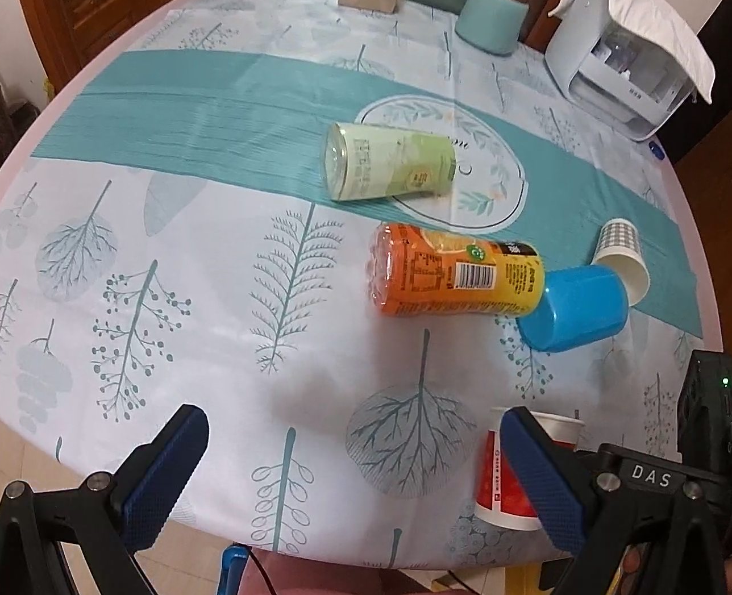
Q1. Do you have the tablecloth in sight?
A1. yes

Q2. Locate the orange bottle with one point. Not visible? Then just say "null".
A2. x=450, y=275

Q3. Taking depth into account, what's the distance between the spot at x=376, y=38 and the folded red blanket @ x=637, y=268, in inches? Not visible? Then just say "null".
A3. null

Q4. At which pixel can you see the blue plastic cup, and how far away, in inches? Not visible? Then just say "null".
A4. x=572, y=306, 10.0 inches

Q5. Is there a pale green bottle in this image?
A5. yes

